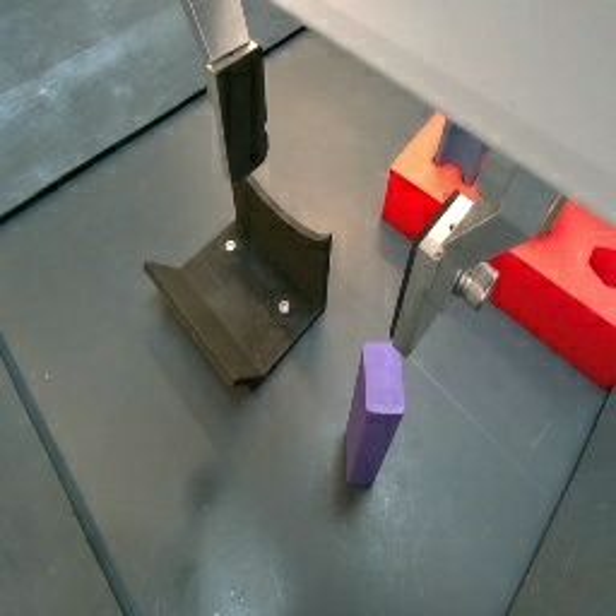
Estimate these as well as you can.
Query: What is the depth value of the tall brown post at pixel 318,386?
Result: I can't answer that: there isn't a tall brown post in the photo.
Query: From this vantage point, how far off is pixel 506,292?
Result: About 33.3 cm.
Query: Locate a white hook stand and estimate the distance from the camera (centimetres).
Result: I can't answer that: there isn't a white hook stand in the photo.
